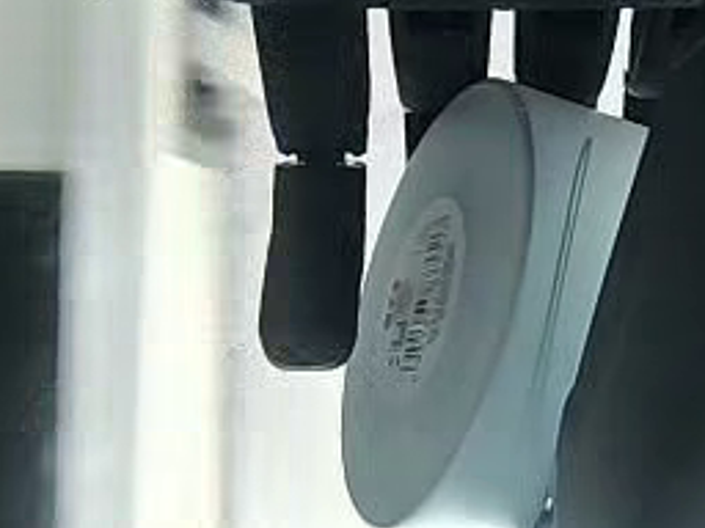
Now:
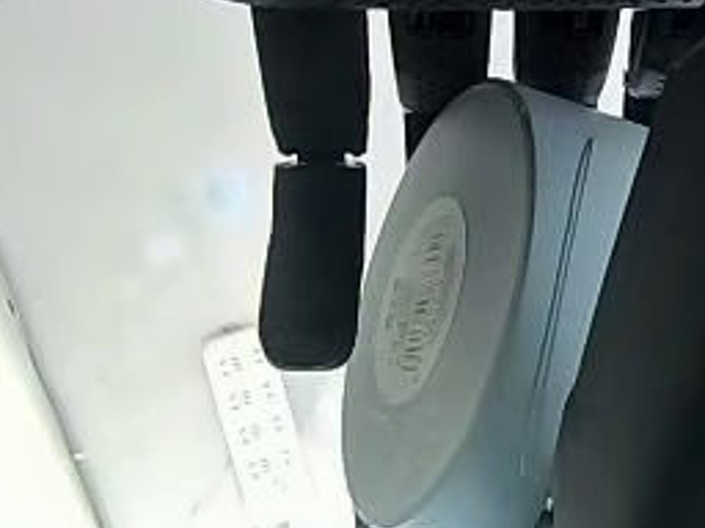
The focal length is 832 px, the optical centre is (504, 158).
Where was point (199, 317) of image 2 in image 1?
hidden
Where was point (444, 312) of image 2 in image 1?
moved
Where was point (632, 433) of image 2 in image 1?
on the gripper
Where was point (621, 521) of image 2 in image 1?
on the gripper
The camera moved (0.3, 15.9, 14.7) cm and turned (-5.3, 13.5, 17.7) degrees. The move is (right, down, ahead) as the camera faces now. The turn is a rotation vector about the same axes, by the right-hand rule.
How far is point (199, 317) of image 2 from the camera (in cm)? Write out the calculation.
In image 1: hidden, so can't triangulate
Depth ≈ 79.3 cm
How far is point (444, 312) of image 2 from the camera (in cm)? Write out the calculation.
In image 1: it moved, so can't triangulate
Depth ≈ 11.8 cm
